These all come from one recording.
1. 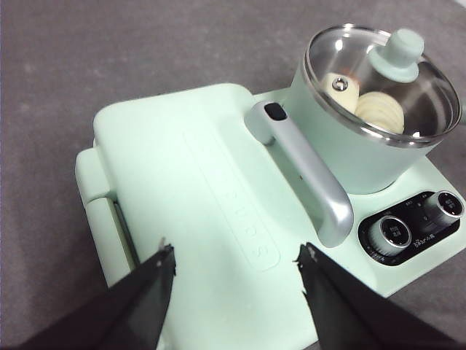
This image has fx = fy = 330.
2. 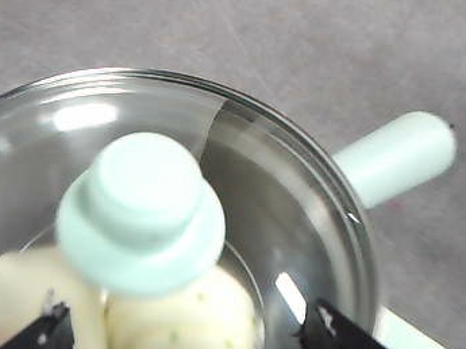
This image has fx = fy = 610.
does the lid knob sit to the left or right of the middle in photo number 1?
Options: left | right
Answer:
right
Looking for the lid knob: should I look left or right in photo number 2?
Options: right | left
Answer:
left
